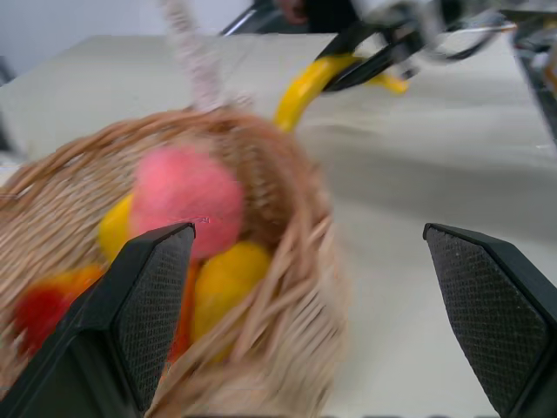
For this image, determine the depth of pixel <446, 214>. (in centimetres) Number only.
26.3
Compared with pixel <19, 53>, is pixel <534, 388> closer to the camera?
Yes
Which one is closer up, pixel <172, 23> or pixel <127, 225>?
pixel <172, 23>
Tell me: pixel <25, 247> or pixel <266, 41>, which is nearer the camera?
pixel <25, 247>
